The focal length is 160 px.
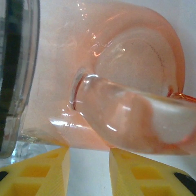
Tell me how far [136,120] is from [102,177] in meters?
0.07

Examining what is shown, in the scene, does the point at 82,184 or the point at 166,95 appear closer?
the point at 166,95

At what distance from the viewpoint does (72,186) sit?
0.18 metres

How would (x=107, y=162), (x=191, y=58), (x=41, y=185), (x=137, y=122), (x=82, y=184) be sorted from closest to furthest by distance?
(x=41, y=185)
(x=191, y=58)
(x=137, y=122)
(x=107, y=162)
(x=82, y=184)

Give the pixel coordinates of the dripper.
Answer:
(7, 78)

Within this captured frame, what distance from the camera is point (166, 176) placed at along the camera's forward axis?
63mm

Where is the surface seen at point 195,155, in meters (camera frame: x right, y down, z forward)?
(0.052, 0.031, 0.089)

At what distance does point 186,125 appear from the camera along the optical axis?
0.09 metres

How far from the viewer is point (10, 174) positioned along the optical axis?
6.0cm

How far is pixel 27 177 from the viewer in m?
0.06

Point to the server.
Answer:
(121, 53)

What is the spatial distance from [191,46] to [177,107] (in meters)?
0.04

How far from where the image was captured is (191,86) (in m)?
0.09

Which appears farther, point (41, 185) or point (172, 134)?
point (172, 134)

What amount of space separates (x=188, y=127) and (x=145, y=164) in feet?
0.11

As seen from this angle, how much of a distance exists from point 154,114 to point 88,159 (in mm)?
91

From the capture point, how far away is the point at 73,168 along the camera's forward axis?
186 millimetres

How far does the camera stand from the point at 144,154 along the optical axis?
0.365 feet

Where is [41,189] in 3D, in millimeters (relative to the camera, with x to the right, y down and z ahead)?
(-19, 31, 52)
